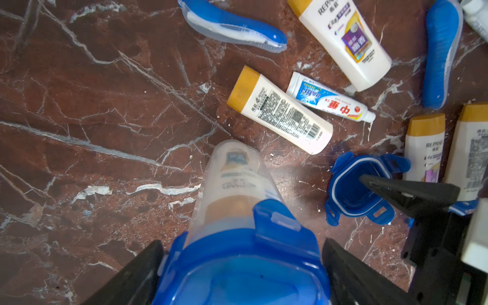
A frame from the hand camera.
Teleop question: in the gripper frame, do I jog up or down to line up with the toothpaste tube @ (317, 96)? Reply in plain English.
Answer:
In the gripper frame, pointing straight at the toothpaste tube @ (317, 96) requires the gripper to move up.
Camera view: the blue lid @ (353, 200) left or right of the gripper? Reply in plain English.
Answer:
Aligning the TCP with the blue lid @ (353, 200) requires a shift to the right.
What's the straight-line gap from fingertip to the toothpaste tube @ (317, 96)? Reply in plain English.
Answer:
Right now, the toothpaste tube @ (317, 96) is 16.9cm from the gripper tips.
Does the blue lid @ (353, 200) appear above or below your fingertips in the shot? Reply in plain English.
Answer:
In the shot, the blue lid @ (353, 200) is above the fingertips.
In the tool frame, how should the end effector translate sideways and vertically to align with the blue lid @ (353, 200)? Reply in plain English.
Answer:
To line the gripper up with the blue lid @ (353, 200) in its own frame, it should move 15.8cm right and 8.0cm down.
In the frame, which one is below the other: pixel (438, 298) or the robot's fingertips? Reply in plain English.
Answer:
Pixel (438, 298) appears below the robot's fingertips in the frame.
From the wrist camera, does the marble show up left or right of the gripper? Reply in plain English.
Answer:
For alignment with the marble, the direction of travel is left.
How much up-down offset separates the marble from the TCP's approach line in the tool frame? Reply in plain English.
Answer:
In the end effector frame, the vertical misalignment between the approach axis and the marble is 3.3cm up.
